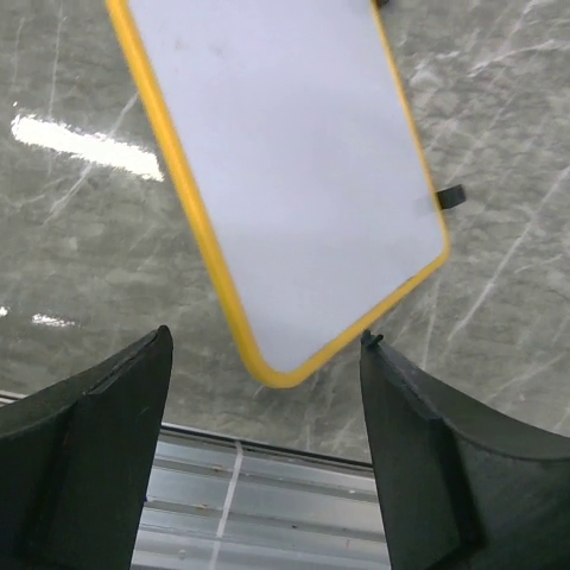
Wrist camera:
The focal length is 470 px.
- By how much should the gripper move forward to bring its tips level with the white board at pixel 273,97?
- Approx. 11.8 centimeters.
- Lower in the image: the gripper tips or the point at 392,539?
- The point at 392,539.
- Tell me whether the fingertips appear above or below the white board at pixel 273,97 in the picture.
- Below.
